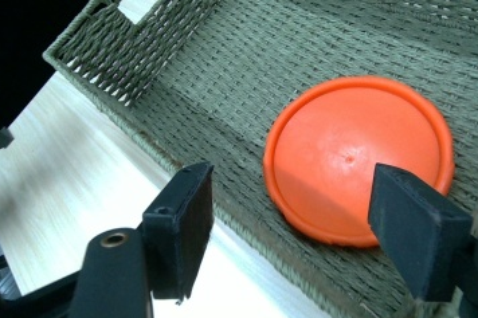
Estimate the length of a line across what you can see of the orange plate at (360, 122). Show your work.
Physical span ≈ 14.7 cm
Edges: (282, 212), (430, 102)
Apparent span = √((430 − 282)² + (212 − 102)²) = 184 px
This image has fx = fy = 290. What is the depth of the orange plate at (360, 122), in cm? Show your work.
Distance = focal length × physical span / apparent span = 290 × 14.7 / 184 = 23.2 cm
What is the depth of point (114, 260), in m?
0.06
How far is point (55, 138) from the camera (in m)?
0.44
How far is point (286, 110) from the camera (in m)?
0.27
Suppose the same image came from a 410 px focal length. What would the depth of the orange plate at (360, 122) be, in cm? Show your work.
Distance = focal length × physical span / apparent span = 410 × 14.7 / 184 = 32.8 cm
